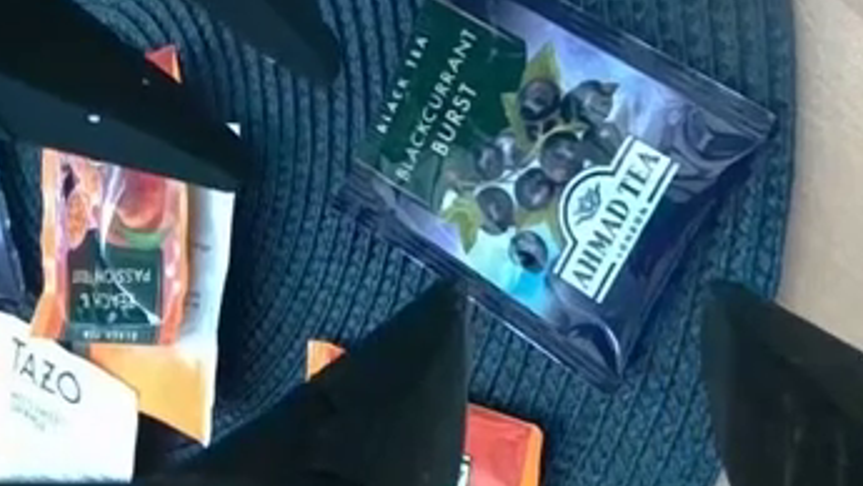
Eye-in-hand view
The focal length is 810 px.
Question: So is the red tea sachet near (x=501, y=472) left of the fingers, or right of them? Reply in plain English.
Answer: Relative to the end effector, the red tea sachet near (x=501, y=472) falls on the left.

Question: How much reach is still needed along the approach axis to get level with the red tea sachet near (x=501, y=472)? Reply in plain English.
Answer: The approach-axis offset between the TCP and the red tea sachet near (x=501, y=472) is 46 millimetres.

